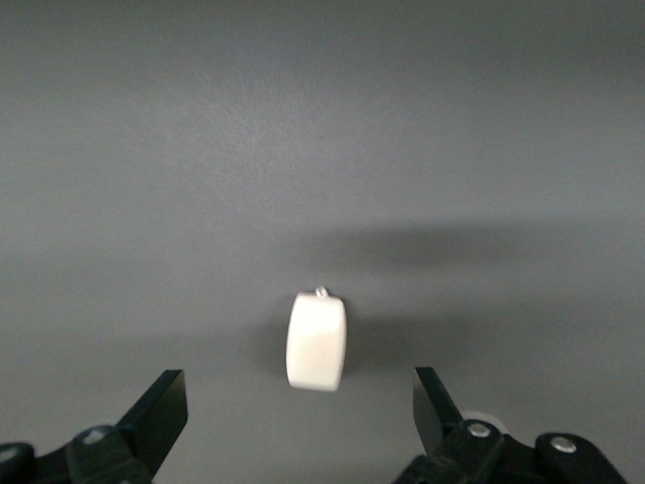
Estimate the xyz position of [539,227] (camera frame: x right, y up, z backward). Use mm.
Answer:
(147, 13, -267)

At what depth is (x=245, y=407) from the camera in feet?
0.976

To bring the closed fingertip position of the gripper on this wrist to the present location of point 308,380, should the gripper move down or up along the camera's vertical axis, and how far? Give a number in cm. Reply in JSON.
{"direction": "down", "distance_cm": 2.7}

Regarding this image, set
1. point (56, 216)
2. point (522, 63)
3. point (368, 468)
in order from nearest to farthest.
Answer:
point (522, 63)
point (56, 216)
point (368, 468)

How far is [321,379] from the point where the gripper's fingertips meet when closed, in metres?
0.098

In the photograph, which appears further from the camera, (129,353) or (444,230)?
(129,353)

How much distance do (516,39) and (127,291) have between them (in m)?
0.319

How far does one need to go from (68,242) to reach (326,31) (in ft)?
0.771

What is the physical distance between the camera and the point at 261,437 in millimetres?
301

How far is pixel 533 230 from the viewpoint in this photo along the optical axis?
0.268 m

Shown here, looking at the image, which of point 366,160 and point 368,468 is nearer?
point 366,160

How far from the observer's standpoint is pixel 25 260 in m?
0.286

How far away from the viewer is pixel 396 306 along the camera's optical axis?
280 mm

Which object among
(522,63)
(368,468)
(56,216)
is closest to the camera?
(522,63)

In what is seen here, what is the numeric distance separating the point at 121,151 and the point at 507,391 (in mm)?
327

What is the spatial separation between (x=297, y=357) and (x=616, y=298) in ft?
0.743

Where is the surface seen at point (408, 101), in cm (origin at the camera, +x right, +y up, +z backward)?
(5.5, 9.6, -25.8)

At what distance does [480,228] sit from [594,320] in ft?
0.350

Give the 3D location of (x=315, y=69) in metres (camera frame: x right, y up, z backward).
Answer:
(-0.006, 0.117, -0.258)

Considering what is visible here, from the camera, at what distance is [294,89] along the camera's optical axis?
26.0cm

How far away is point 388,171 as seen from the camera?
26.6 cm

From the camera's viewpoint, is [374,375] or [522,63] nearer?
[522,63]

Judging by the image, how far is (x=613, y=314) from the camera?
0.900 ft

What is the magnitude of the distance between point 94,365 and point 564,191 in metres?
0.365

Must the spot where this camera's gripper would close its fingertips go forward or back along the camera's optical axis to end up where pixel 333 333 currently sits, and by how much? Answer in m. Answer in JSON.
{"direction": "forward", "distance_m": 0.091}

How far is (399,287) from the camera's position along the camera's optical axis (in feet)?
0.912

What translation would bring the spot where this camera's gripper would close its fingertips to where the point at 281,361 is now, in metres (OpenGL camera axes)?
(-0.022, -0.024, -0.127)
